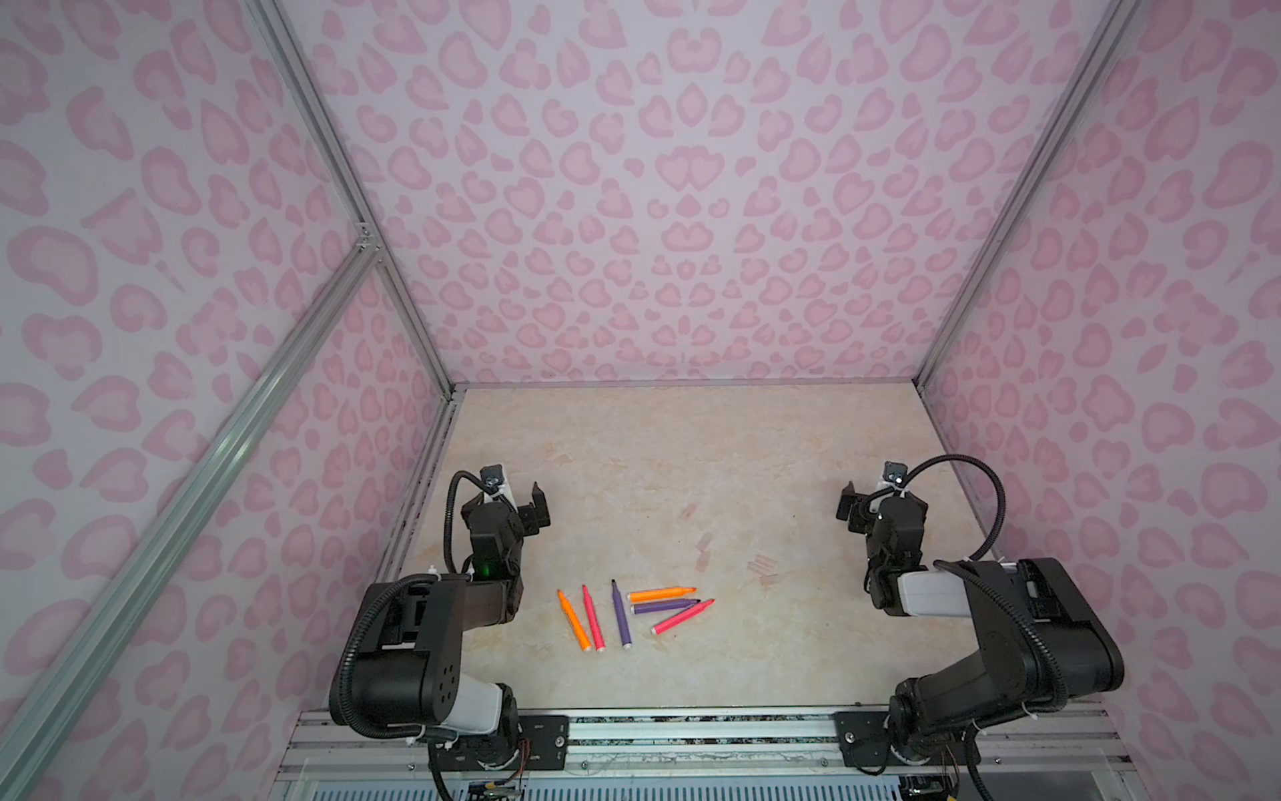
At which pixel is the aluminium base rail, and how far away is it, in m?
(776, 743), 0.762 m
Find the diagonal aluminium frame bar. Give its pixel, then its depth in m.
(178, 525), 0.548 m
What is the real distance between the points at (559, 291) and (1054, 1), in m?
0.913
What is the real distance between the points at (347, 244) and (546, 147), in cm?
39.8
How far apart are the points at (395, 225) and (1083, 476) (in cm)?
129.0
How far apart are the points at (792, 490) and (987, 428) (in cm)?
43.0
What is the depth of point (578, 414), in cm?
118.1
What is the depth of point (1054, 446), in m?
0.876
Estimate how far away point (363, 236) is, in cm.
92.0
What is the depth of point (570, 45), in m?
0.758
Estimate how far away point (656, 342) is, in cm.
117.8
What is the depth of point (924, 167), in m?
0.885
